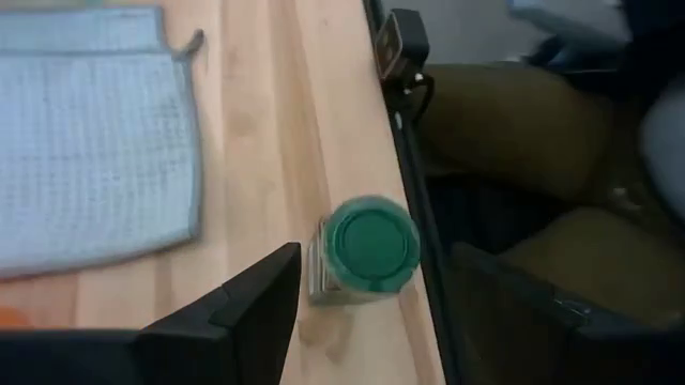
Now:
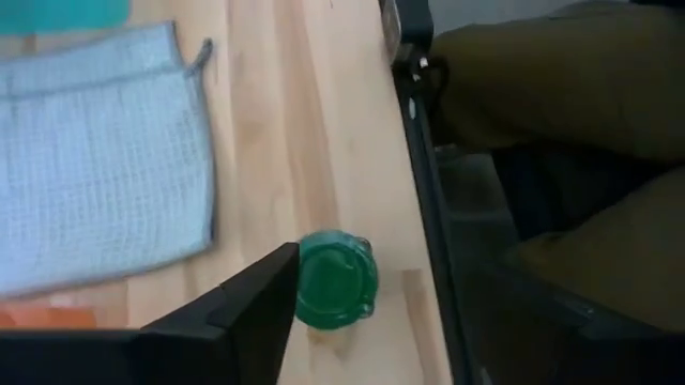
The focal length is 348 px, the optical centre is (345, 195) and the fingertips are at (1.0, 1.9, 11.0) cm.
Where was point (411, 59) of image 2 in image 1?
[405, 74]
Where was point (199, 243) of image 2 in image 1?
[183, 233]
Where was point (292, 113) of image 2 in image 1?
[285, 111]
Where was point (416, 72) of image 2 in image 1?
[409, 86]
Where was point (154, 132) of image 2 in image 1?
[132, 112]
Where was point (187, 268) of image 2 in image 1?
[160, 262]
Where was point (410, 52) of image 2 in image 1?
[404, 68]
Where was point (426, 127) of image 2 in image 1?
[412, 138]
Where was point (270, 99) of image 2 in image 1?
[262, 96]
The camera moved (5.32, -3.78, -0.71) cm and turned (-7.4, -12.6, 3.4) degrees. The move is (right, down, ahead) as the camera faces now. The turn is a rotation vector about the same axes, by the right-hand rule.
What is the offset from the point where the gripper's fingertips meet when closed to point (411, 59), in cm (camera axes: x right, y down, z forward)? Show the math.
Match in image 1: (405, 74)
Lens distortion: small
Corrected for the turn = (405, 74) rotated by (7.4, 12.6, -3.4) degrees = (485, 4)
Disparity in x = 485 − 411 = 74 px
Pixels from centre = 485 − 345 = 140 px
Depth = (focal length × move right − pixels from centre × move ahead) ÷ disparity = (348 × 5.32 − 140 × (-0.71)) ÷ 74 = (1851.36 − (-99.4)) ÷ 74 = 1950.76 ÷ 74 = 26.4 cm
Right of the camera = (x − centre x) × depth ÷ focal length = (411 − 345) × 26.4 ÷ 348 = 5.0 cm
Down from the camera = (y − centre y) × depth ÷ focal length = (59 − 195) × 26.4 ÷ 348 = -10.3 cm
Offset = (right, down, depth) − fingertips = (5.0, -10.3, 26.4) − (1.0, 1.9, 11.0) = (4.0, -12.2, 15.4) cm
Would the fingertips close on that exact spot? no
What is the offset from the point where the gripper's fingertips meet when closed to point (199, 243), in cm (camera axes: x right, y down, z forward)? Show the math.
Match in image 1: (183, 233)
Lens distortion: small
Corrected for the turn = (183, 233) rotated by (7.4, 12.6, -3.4) degrees = (271, 193)
Disparity in x = 271 − 199 = 72 px
Pixels from centre = 271 − 345 = -74 px
Depth = (focal length × move right − pixels from centre × move ahead) ÷ disparity = (348 × 5.32 − (-74) × (-0.71)) ÷ 72 = (1851.36 − 52.54) ÷ 72 = 1798.82 ÷ 72 = 25.0 cm
Right of the camera = (x − centre x) × depth ÷ focal length = (199 − 345) × 25.0 ÷ 348 = -10.5 cm
Down from the camera = (y − centre y) × depth ÷ focal length = (243 − 195) × 25.0 ÷ 348 = 3.4 cm
Offset = (right, down, depth) − fingertips = (-10.5, 3.4, 25.0) − (1.0, 1.9, 11.0) = (-11.5, 1.5, 14.0) cm
Would the fingertips close on that exact spot? no
